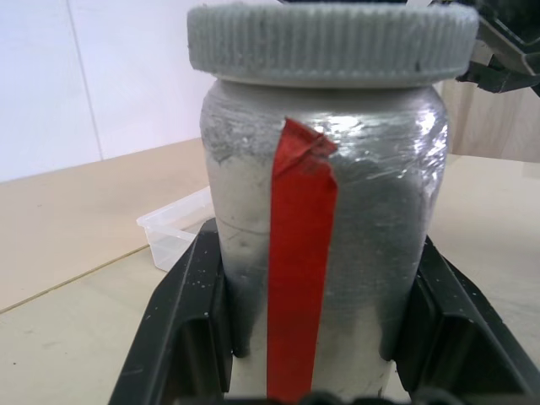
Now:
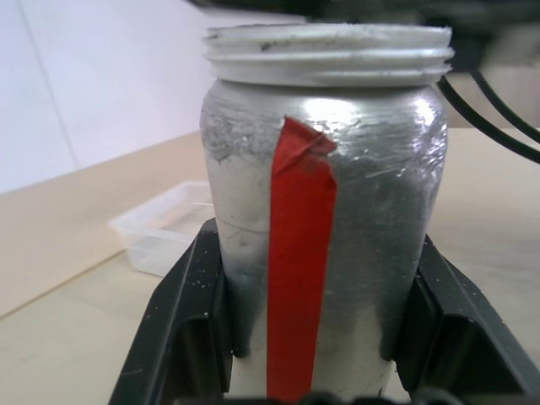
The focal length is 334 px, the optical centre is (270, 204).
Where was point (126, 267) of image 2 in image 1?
[148, 264]
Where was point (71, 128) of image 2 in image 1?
[101, 119]
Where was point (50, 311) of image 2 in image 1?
[72, 299]
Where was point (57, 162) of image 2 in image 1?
[85, 150]
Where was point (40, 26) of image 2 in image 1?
[85, 19]
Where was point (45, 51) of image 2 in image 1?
[86, 42]
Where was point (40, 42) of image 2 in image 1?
[83, 34]
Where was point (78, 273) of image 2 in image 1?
[100, 265]
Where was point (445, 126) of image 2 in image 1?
on the gripper
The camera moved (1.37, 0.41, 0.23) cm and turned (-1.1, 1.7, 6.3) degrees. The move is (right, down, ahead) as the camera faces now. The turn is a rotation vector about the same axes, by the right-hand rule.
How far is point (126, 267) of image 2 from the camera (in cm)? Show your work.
Match in image 1: (148, 264)
Lens distortion: small
With the camera's turn undone = (148, 264) rotated by (1.1, -1.7, -6.3) degrees = (144, 272)
Parallax in x = 144 - 126 = 18 px
Pixels from centre = 144 - 270 = -126 px
Depth = (focal length * move right - pixels from centre * move ahead) / parallax = (334 * 1.37 - (-126) * 0.23) / 18 = (457.58 - (-28.98)) / 18 = 486.56 / 18 = 27.0 cm
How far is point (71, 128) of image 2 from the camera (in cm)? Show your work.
Match in image 1: (101, 119)
Lens distortion: small
With the camera's turn undone = (101, 119) rotated by (1.1, -1.7, -6.3) degrees = (79, 131)
Parallax in x = 79 - 71 = 8 px, too small to triangulate
Estimated depth ≈ 59.3 cm
